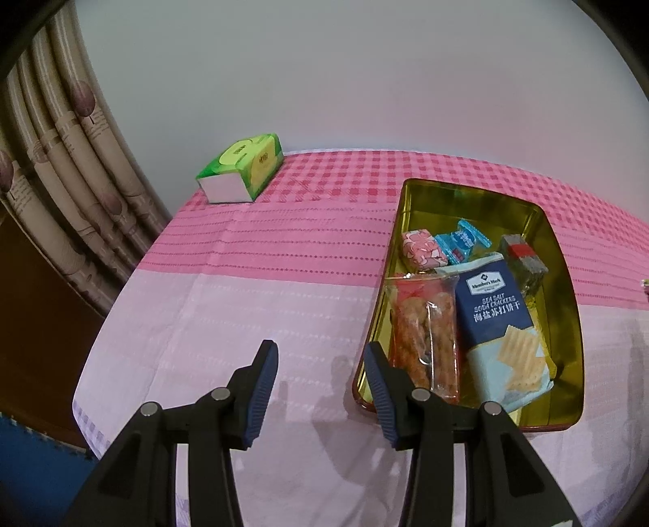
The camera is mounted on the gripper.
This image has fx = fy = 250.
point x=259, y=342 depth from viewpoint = 21.4 cm
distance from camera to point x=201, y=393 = 19.0 cm
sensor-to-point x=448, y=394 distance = 11.7 cm
